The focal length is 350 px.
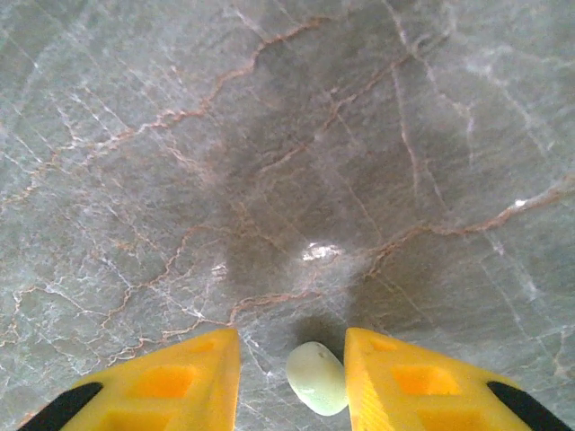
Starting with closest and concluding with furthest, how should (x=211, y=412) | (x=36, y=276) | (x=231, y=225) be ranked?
(x=211, y=412) → (x=231, y=225) → (x=36, y=276)

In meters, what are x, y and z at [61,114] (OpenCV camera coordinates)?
(-0.054, -0.023, 0.082)

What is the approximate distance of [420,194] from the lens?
7.7 cm

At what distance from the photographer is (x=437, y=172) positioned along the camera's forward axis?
0.07m

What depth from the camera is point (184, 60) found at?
7.2cm

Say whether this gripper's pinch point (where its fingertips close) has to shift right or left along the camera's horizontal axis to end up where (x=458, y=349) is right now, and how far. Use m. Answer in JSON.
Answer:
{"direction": "right", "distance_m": 0.046}

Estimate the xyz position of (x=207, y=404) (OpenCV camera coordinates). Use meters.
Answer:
(-0.015, 0.034, 0.062)

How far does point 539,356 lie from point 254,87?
0.10 meters

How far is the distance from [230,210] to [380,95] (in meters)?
0.04

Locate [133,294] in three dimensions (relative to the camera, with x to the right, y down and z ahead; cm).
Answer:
(-4.8, 2.5, 10.6)

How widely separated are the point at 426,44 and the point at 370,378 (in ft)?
0.21

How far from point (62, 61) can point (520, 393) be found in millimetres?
112

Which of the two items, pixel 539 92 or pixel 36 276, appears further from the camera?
pixel 36 276

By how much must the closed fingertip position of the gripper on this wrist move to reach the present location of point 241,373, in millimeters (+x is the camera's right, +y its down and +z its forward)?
(-17, 18, 22)

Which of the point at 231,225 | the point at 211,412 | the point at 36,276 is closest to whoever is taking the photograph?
the point at 211,412

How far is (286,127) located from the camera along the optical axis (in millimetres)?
75

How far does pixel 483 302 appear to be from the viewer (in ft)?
0.29

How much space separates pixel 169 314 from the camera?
108mm

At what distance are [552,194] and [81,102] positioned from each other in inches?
4.15

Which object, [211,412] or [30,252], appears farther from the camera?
[30,252]

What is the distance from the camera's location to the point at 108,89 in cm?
7.7

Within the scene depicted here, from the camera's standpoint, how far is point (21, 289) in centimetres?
11.3

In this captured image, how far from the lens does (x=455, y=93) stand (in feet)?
0.22

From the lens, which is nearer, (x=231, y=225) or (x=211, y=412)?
(x=211, y=412)

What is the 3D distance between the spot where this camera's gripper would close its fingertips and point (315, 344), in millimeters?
10

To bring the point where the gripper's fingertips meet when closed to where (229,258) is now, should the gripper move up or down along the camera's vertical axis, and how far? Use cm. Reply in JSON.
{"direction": "up", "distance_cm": 2.3}
